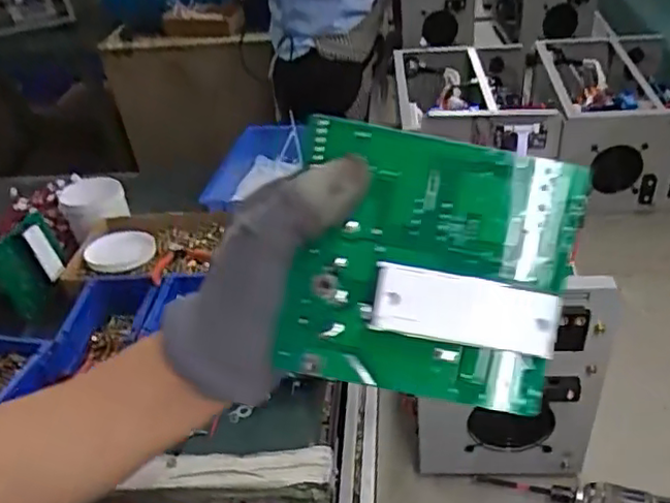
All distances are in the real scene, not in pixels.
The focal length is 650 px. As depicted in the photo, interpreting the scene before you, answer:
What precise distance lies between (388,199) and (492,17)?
179.4 centimetres

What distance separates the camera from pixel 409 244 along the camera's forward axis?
308 millimetres

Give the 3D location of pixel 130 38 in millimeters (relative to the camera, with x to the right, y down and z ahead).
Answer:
(-600, -624, 2139)

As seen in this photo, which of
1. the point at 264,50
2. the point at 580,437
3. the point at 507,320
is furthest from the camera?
the point at 264,50

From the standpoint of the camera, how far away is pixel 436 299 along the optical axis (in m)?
0.286

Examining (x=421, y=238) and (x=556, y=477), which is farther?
(x=556, y=477)

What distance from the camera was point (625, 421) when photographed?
0.778 metres

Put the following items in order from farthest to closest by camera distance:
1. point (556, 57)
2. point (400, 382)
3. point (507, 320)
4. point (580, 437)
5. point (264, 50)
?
point (264, 50)
point (556, 57)
point (580, 437)
point (400, 382)
point (507, 320)

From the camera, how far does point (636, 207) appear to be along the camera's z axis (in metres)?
1.092

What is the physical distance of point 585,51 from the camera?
1.259m

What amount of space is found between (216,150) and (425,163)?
4.607ft

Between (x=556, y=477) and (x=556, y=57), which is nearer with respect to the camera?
(x=556, y=477)

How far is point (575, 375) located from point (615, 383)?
26.2 cm

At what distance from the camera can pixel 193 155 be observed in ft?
5.422

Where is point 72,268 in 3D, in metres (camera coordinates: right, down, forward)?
(-0.373, 0.029, 0.993)

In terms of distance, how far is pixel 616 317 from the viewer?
0.544m

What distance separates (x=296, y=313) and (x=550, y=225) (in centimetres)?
23.4

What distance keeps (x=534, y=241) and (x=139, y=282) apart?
0.631 meters

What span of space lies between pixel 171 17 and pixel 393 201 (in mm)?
2103

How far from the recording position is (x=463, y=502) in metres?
0.670

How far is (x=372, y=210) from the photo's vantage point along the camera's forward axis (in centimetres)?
30.9

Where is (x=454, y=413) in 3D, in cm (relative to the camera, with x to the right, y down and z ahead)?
(12.6, 17.0, 65.6)
